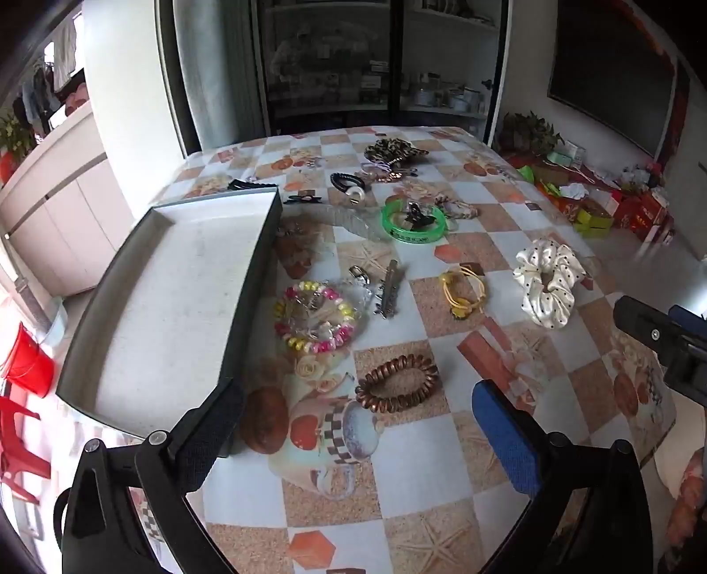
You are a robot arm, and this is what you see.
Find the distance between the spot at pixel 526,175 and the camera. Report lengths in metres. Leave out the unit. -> 1.01
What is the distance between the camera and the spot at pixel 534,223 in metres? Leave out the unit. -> 0.32
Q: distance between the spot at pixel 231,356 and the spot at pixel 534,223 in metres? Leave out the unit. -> 0.41
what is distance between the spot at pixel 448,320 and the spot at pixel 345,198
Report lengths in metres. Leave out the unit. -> 0.22
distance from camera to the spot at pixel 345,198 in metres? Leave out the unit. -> 0.36
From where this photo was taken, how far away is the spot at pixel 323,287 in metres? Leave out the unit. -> 0.24
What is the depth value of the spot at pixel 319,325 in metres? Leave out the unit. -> 0.23
